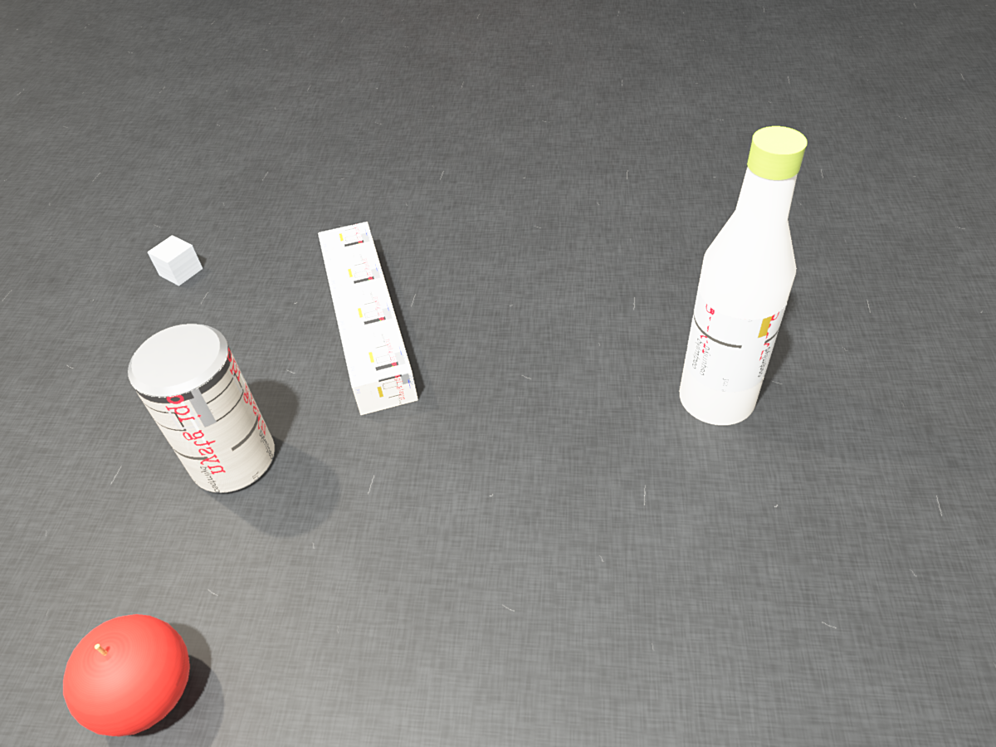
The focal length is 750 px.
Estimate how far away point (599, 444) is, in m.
0.586
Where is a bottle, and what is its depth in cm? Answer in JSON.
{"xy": [744, 286], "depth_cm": 48.8}
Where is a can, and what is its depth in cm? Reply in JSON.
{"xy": [202, 406], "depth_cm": 50.3}
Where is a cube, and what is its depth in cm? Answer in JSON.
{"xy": [175, 260], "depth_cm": 72.7}
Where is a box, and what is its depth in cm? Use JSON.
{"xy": [366, 320], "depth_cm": 64.1}
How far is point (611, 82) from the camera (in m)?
0.961
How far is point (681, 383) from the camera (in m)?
0.609
